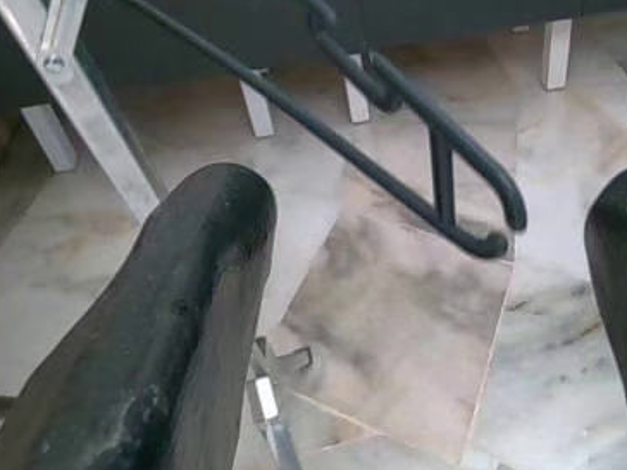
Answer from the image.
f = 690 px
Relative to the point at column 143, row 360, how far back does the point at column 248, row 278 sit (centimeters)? 2.9 cm
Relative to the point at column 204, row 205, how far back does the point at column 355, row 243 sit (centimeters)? 103.1 cm
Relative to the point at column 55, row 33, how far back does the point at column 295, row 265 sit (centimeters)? 81.2 cm
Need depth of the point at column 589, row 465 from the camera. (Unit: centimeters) 81.9 cm
